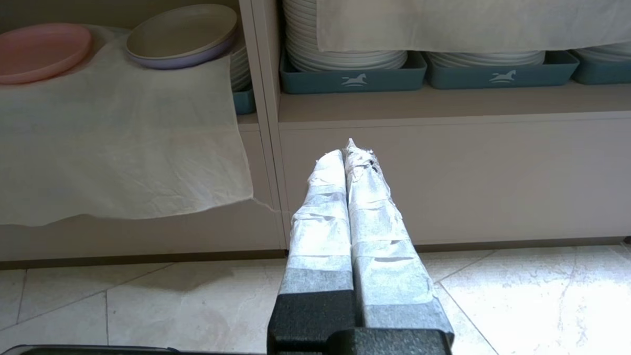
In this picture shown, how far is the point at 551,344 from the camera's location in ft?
2.173

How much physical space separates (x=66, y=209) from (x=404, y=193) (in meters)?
0.638

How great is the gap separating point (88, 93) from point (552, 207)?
895 millimetres

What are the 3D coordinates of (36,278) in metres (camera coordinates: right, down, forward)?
(-0.672, 0.243, 0.810)

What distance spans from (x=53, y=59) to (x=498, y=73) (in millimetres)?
777

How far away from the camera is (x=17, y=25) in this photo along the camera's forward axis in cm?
75.5

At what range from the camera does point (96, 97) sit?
53.4cm

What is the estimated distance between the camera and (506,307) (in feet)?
2.345

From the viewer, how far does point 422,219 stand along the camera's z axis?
0.715 meters

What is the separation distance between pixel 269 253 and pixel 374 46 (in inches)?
20.19

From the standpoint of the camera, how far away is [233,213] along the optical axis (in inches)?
27.51

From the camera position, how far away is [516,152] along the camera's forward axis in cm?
59.3

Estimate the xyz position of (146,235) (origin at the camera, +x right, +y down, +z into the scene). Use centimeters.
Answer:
(-37.4, 12.8, 74.6)

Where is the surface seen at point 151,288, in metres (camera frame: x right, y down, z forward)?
(-0.380, 0.256, 0.780)

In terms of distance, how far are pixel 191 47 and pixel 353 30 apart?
0.878 ft

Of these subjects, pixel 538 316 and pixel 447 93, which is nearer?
pixel 447 93

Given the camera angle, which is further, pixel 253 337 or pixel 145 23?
pixel 253 337

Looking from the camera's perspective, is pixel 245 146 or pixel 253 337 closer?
pixel 245 146

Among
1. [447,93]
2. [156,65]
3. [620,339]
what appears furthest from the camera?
[620,339]

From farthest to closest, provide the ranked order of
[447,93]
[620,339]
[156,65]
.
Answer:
1. [620,339]
2. [447,93]
3. [156,65]

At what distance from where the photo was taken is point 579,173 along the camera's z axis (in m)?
0.637

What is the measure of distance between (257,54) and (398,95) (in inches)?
10.17

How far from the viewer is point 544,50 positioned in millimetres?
567
